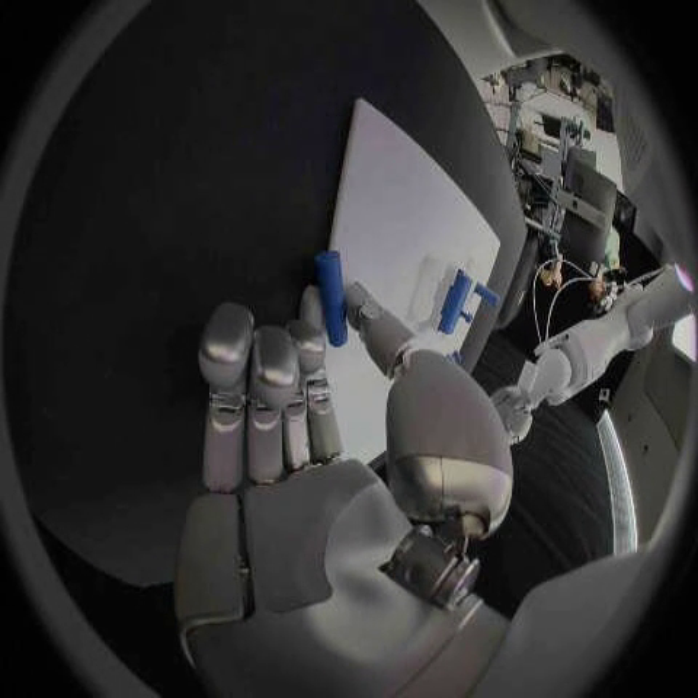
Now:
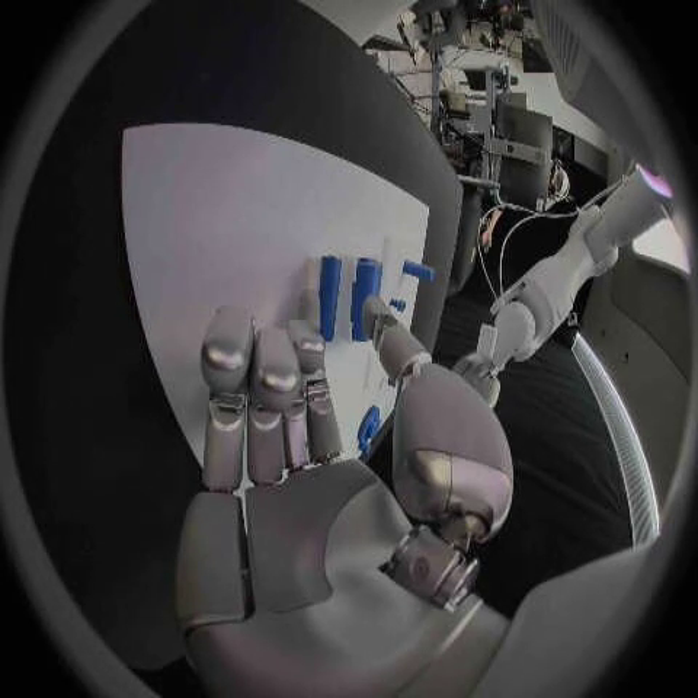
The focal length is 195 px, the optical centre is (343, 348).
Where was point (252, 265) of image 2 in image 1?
[398, 241]
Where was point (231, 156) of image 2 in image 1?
[406, 157]
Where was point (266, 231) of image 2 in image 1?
[411, 222]
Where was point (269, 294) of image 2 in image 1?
[401, 268]
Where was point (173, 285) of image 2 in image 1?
[353, 228]
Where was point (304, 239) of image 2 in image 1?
[428, 238]
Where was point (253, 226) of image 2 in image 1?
[406, 214]
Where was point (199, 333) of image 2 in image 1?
[356, 274]
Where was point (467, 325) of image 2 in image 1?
[503, 367]
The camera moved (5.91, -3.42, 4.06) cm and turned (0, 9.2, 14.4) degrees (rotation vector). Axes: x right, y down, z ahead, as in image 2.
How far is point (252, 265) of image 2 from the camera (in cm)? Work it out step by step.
In image 1: (398, 241)
Lens distortion: too large to triangulate
Depth by eye ≈ 10.9 cm
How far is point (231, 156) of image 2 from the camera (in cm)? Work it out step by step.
In image 1: (406, 157)
Lens distortion: too large to triangulate
Depth by eye ≈ 7.6 cm
